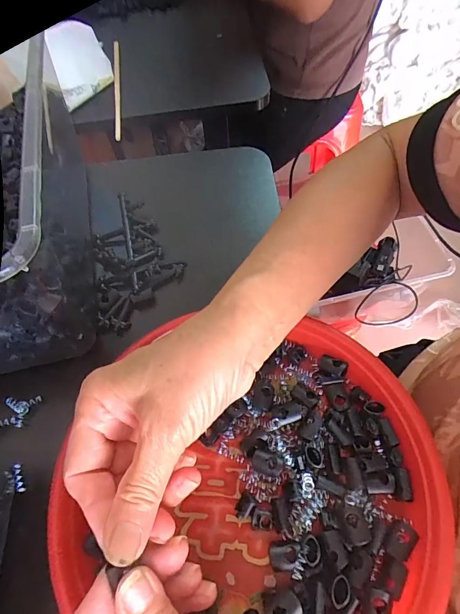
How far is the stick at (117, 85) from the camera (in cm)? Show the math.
Opposite edges: (116, 41), (118, 142)
True span: about 13.4 cm
Apparent span = sqrt((118 - 116)^2 + (142 - 41)^2) = 101 px
Focal length: about 360 px
Depth = focal length * true span / apparent span = 360 * 13.4 / 101 = 47.8 cm
